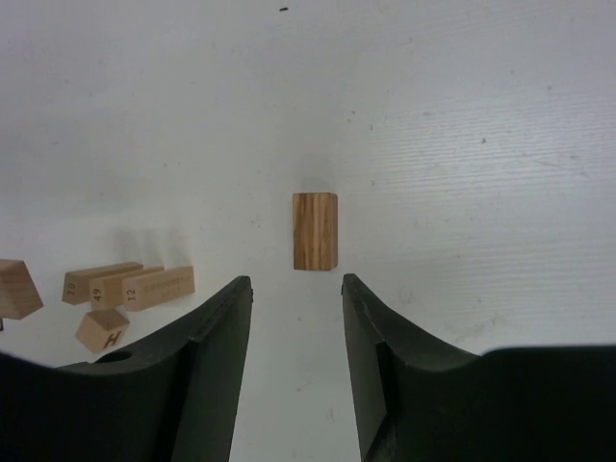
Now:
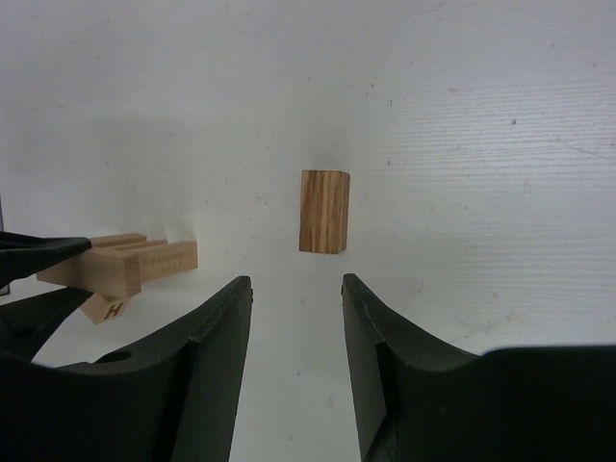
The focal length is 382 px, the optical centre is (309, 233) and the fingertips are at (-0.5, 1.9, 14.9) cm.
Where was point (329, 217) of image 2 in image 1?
[321, 236]
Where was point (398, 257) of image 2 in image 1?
[387, 270]
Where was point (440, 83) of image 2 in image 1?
[415, 108]
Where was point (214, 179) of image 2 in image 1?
[208, 206]
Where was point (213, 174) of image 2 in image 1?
[206, 201]
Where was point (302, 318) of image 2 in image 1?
[300, 334]
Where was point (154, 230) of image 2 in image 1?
[151, 259]
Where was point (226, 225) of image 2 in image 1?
[222, 249]
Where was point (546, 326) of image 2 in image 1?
[528, 327]
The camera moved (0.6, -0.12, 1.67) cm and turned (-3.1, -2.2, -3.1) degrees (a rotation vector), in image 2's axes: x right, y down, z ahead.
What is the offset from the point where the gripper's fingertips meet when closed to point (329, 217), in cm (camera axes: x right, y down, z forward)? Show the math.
Match in image 1: (321, 236)
Lens distortion: small
With the camera's turn undone = (321, 236) rotated by (3.1, 2.2, 3.1) degrees = (336, 216)
Parallax in x = 336 − 329 = 7 px, too small to triangulate
Estimated depth ≈ 27.3 cm
Right of the camera = (x − centre x) × depth / focal length = (329 − 309) × 27.3 / 382 = 1.4 cm
Down from the camera = (y − centre y) × depth / focal length = (217 − 233) × 27.3 / 382 = -1.1 cm
From the fingertips = (right, down, depth) − fingertips = (1.4, -1.1, 27.3) − (-0.5, 1.9, 14.9) = (1.9, -3.0, 12.4) cm
If I closed now, would that point be between the fingertips? no
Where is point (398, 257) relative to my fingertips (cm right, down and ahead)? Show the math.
Match in image 1: (387, 270)
Lens distortion: small
With the camera's turn undone = (387, 270) rotated by (3.1, 2.2, 3.1) degrees = (400, 254)
Parallax in y = 254 − 257 = -3 px, too small to triangulate
Estimated depth ≈ 28.8 cm
Right of the camera = (x − centre x) × depth / focal length = (398 − 309) × 28.8 / 382 = 6.7 cm
Down from the camera = (y − centre y) × depth / focal length = (257 − 233) × 28.8 / 382 = 1.8 cm
From the fingertips = (right, down, depth) − fingertips = (6.7, 1.8, 28.8) − (-0.5, 1.9, 14.9) = (7.2, -0.1, 13.9) cm
If I closed now, would that point be between the fingertips? no
